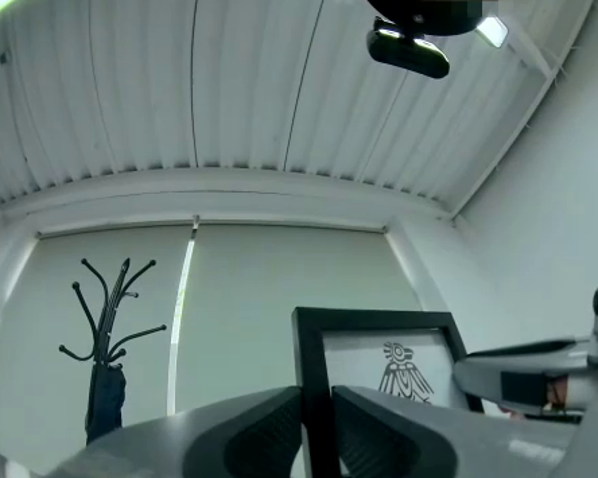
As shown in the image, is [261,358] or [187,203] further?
[187,203]

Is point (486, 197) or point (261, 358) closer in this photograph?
point (261, 358)

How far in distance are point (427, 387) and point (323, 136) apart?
1742 mm

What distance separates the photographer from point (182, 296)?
1102 mm

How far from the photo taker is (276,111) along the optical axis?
140.3 cm

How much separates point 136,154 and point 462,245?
3156 millimetres

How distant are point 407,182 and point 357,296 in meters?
1.376

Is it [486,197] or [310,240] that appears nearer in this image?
[310,240]

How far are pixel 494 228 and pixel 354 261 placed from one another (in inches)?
65.08

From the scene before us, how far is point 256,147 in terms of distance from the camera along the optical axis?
5.178 feet

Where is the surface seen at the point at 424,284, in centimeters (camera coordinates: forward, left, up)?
(139.6, -98.8, -32.7)

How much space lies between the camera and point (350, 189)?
180.1cm

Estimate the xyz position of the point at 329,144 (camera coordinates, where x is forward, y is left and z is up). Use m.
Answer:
(1.636, -0.238, 0.777)

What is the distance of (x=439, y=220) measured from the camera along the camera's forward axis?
2070mm

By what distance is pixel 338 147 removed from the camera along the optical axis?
165.5 cm

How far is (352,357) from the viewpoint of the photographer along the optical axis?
0.113m

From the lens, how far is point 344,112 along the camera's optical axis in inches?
57.13
